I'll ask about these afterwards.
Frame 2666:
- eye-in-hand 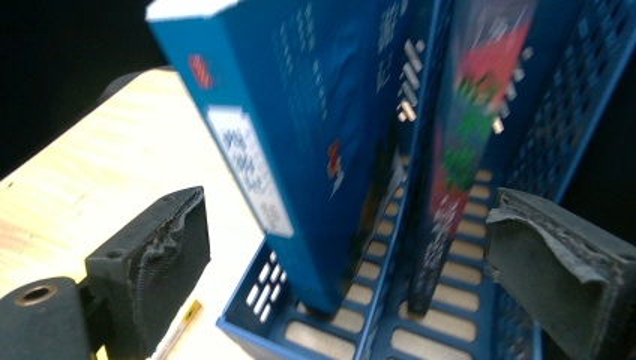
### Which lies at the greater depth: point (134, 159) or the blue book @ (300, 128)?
point (134, 159)

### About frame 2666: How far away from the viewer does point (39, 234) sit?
14.7 inches

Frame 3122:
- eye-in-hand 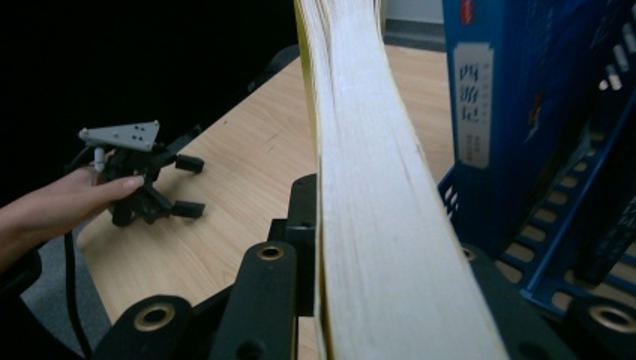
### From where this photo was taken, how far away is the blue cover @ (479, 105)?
7.0 inches

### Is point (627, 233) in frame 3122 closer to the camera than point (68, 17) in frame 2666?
yes

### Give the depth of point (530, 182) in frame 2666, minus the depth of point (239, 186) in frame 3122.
-9.0 inches

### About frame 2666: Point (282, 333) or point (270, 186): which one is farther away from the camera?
point (282, 333)

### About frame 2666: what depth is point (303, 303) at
10.4 inches

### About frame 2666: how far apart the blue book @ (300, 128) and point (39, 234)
15.6 inches

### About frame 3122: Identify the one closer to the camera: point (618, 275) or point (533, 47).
point (533, 47)

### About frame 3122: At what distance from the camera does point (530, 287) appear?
7.6 inches

